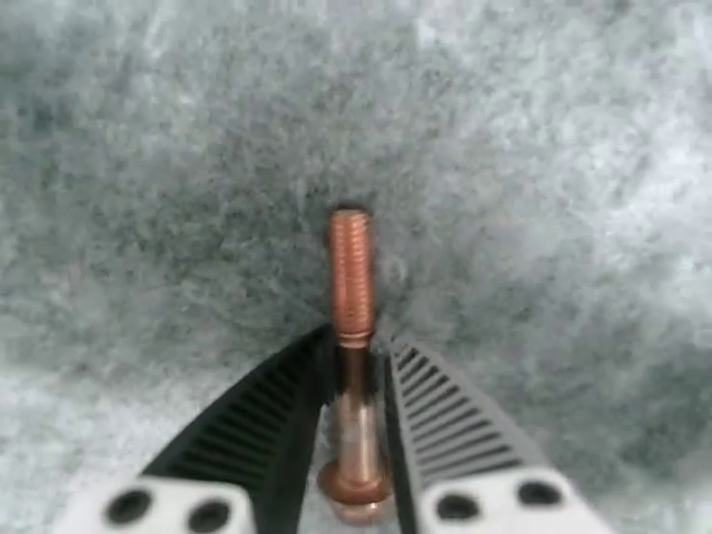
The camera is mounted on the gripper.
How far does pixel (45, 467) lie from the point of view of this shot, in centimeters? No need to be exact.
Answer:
Approximately 12 cm
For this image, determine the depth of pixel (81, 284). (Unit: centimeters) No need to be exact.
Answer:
Approximately 11 cm
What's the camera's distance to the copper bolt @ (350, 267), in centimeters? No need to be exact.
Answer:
Approximately 11 cm
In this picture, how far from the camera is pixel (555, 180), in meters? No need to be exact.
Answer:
Approximately 0.10 m
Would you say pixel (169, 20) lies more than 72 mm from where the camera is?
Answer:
Yes
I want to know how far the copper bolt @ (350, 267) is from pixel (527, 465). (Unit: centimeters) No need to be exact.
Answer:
Approximately 5 cm
